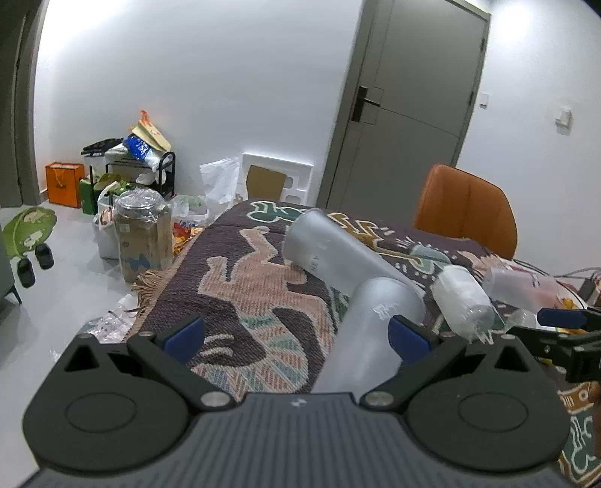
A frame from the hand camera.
am i right that pixel <100, 246> is further from camera than pixel <195, 335>
=> Yep.
How far away from the viewer does pixel <414, 109> sit? I need it in feet. Reply in plain English.
=> Pixel <414, 109> is at a depth of 4.8 feet.
Give me the range from the camera to pixel <213, 79>. I need it in feet. Reply in plain English.
=> Looking through the camera, pixel <213, 79> is about 4.6 feet away.
Let me check the distance from pixel <213, 79> to pixel <383, 65>. I need it in feet. Reply in plain English.
=> As the crow flies, pixel <213, 79> to pixel <383, 65> is 3.4 feet.
